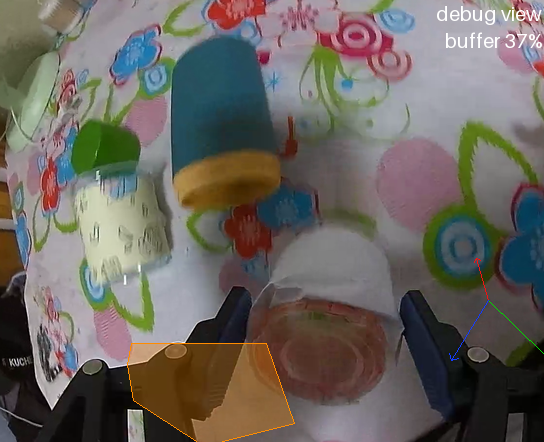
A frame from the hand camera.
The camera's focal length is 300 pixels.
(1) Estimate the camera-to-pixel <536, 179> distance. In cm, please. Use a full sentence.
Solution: Along the camera's viewing axis, pixel <536, 179> is 14.2 centimeters out.
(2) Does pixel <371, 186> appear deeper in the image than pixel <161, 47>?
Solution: no
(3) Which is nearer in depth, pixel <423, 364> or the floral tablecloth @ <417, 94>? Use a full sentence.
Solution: Comparing pixel <423, 364> with the floral tablecloth @ <417, 94>, the nearer to the camera is pixel <423, 364>.
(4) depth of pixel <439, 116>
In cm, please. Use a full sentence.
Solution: Pixel <439, 116> sits 16.7 centimeters from the camera.
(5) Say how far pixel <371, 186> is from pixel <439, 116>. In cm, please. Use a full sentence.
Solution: Pixel <371, 186> and pixel <439, 116> sit about 6.9 centimeters from each other.
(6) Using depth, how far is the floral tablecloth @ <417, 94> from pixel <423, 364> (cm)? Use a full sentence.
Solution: Measured in 3D, the distance from the floral tablecloth @ <417, 94> to pixel <423, 364> is 17.2 centimeters.
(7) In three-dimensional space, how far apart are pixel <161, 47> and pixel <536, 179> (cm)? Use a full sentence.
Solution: The segment joining pixel <161, 47> and pixel <536, 179> has a length of 34.6 centimeters.
